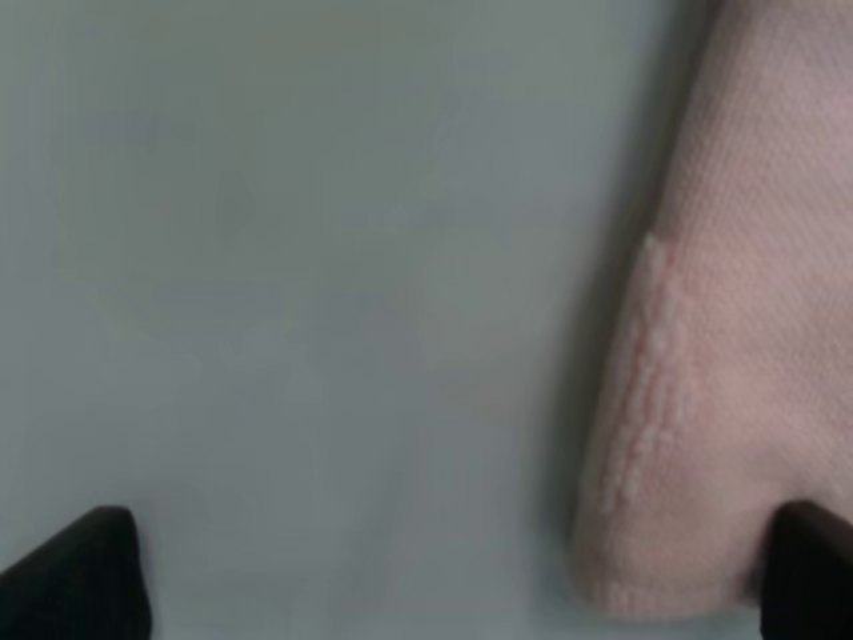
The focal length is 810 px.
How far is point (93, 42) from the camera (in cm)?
10.1
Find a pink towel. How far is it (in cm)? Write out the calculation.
Pixel: (724, 426)
Endpoints: (713, 35), (713, 608)
Size in pixels = 608 - 35 = 573 px
Real size ≈ 7.7 cm
Depth = focal length × real size / size in pixels = 810 × 7.7 / 573 = 10.9 cm
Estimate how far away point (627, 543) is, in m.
0.111
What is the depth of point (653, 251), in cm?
10.0
